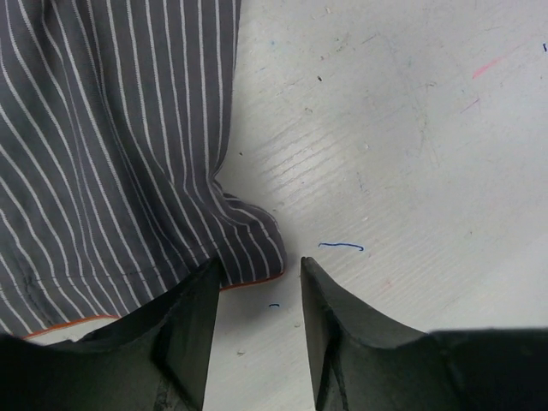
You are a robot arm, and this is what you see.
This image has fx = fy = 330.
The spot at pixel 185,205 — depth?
About 14.0 centimeters.
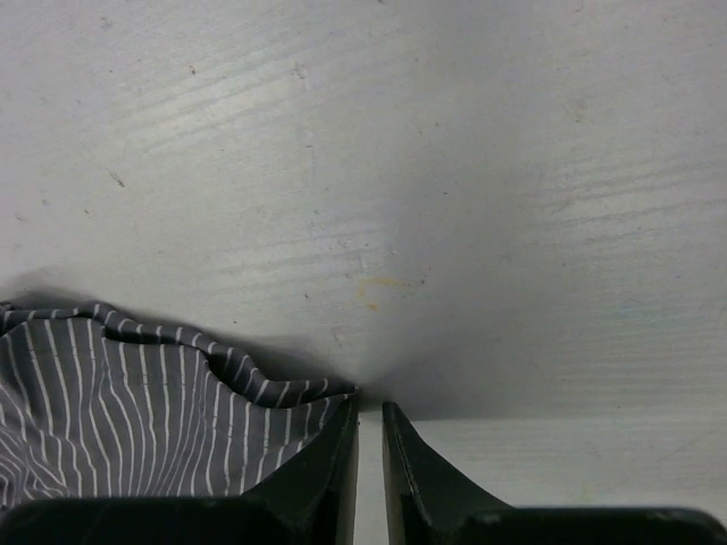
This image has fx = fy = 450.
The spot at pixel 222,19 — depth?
About 9.7 centimeters.
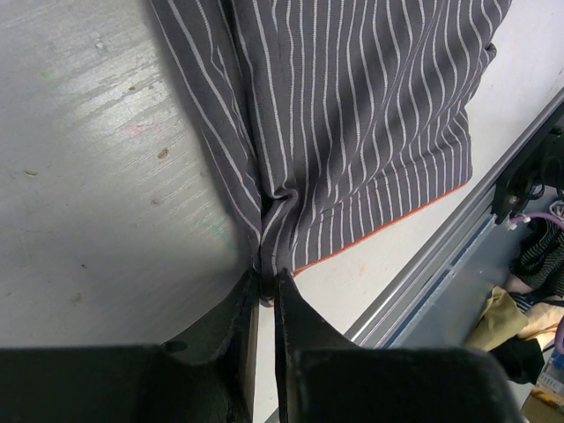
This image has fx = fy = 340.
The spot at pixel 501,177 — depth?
About 34.4 centimeters.
